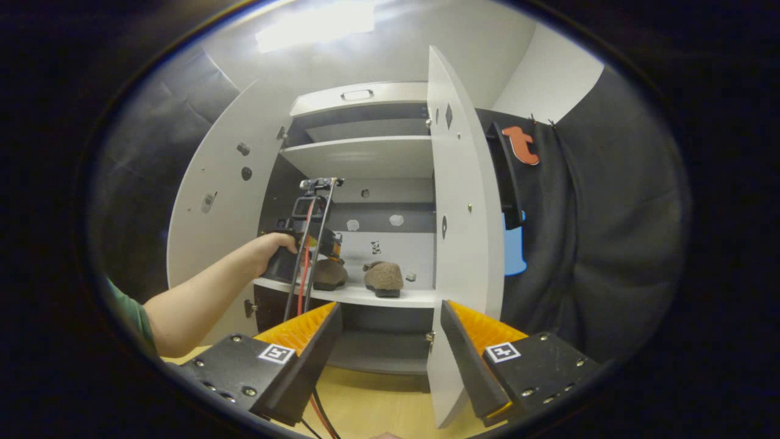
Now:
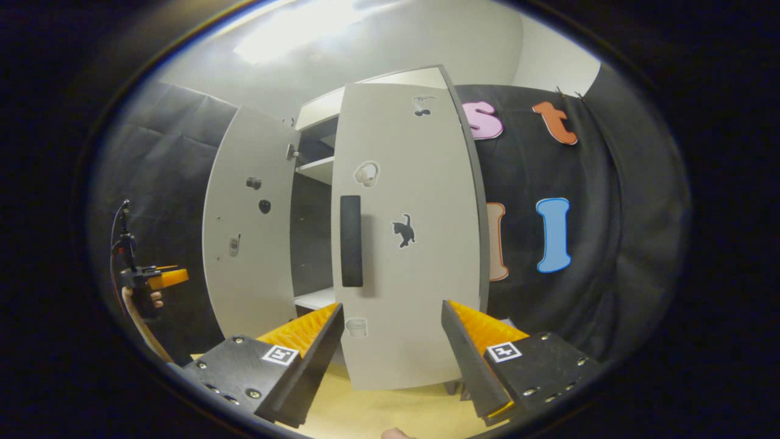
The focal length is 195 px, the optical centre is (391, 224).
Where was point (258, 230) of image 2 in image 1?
[234, 194]
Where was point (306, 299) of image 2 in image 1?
[267, 280]
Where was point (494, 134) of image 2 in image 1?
hidden
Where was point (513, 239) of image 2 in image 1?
hidden
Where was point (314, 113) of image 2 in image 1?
[307, 105]
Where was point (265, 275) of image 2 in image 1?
[229, 242]
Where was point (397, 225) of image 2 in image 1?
moved
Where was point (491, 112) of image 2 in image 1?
hidden
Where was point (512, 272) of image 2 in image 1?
hidden
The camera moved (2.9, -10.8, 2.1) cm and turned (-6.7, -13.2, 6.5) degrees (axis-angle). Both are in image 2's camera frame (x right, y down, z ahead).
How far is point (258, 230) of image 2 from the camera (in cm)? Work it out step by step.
Same point in image 1: (234, 194)
Lens distortion: too large to triangulate
Depth ~ 40.3 cm
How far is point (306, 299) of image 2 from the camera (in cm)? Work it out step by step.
Same point in image 1: (267, 280)
Lens distortion: too large to triangulate
Depth ~ 51.7 cm
